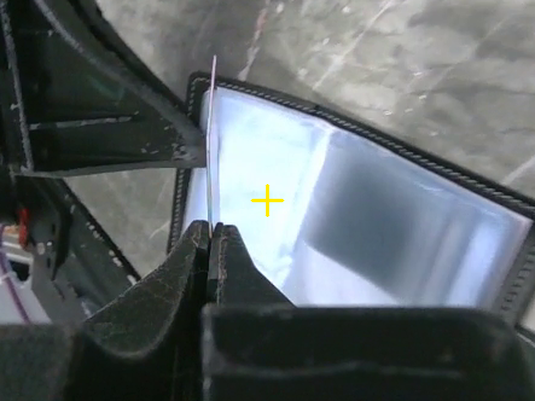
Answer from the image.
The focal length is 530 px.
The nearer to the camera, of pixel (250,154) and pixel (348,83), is pixel (348,83).
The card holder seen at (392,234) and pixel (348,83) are 6 centimetres apart.
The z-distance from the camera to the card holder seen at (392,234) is 21 centimetres.
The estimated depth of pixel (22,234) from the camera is 46 centimetres.
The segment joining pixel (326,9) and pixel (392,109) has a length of 5 centimetres.
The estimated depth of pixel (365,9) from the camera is 20 centimetres.
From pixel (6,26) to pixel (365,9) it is 14 centimetres.
